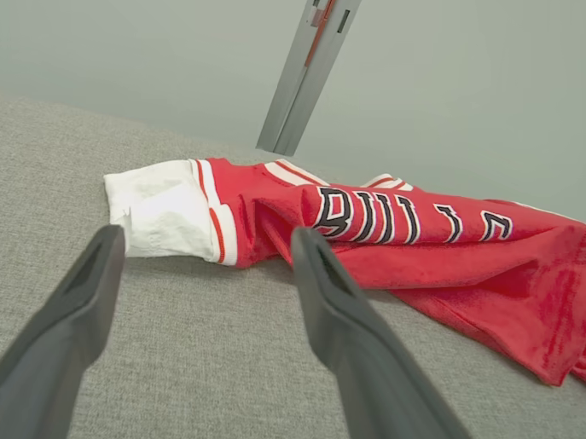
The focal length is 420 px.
Along the camera's viewing axis, how much farther is the spot at (0, 278) than the spot at (74, 368) in metres? Digits only.
Answer: 0.12
Camera distance of the garment at (417, 257) in metres? Digits only.
Answer: 0.30
Quick one: depth of the spot at (523, 96) in metres? Digits only.
Answer: 0.82
Is the spot at (387, 123) or is the spot at (57, 422) the farther one from the camera?
Answer: spot at (387, 123)
Where along the depth axis is the spot at (217, 260), counting from the camera in metres? Digits only.
Answer: 0.24
Where along the depth axis is the spot at (284, 284), counting from the camera in metres? Digits only.
Answer: 0.27
